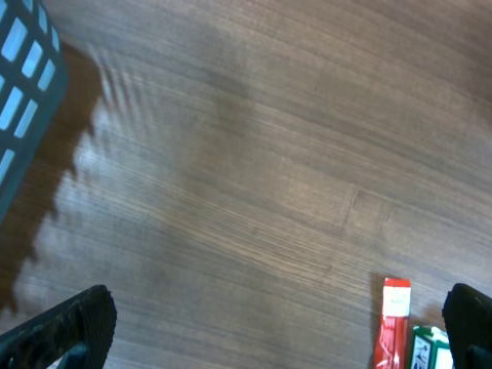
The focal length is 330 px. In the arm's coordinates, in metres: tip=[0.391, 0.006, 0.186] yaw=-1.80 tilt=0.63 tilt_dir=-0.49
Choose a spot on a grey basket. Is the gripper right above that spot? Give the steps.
Grey basket: at (8, 67)
Spot straight below the gripper: (238, 257)
Offset right in the image ≈ -0.140 m
Offset up in the image ≈ 0.113 m
Image right, in the arm's axes = (cos(yaw), sin(yaw)) = (cos(-1.80), sin(-1.80)) = (-0.227, -0.974)
Image up, in the arm's axes = (-sin(yaw), cos(yaw)) = (0.974, -0.227)
Move = offset right · image right + offset up · image up = -0.140 · (-0.227, -0.974) + 0.113 · (0.974, -0.227) = (0.142, 0.111) m
Target = tip + move = (0.391, 0.006) + (0.142, 0.111) = (0.533, 0.117) m
Length of the move = √(0.142² + 0.111²) = 0.180 m
Lined up (within 0.02 m)? 0.180 ≥ 0.02, so no
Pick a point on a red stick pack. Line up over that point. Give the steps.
Red stick pack: at (391, 341)
Spot straight below the gripper: (238, 257)
Offset right in the image ≈ 0.140 m
Offset up in the image ≈ -0.074 m
Image right, in the arm's axes = (cos(yaw), sin(yaw)) = (cos(-1.80), sin(-1.80)) = (-0.227, -0.974)
Image up, in the arm's axes = (-sin(yaw), cos(yaw)) = (0.974, -0.227)
Move = offset right · image right + offset up · image up = 0.140 · (-0.227, -0.974) + (-0.074) · (0.974, -0.227) = (-0.104, -0.120) m
Target = tip + move = (0.391, 0.006) + (-0.104, -0.120) = (0.287, -0.114) m
Length of the move = √((-0.104)² + (-0.120)²) = 0.159 m
Lined up before moving (within 0.02 m)? 0.159 ≥ 0.02, so no
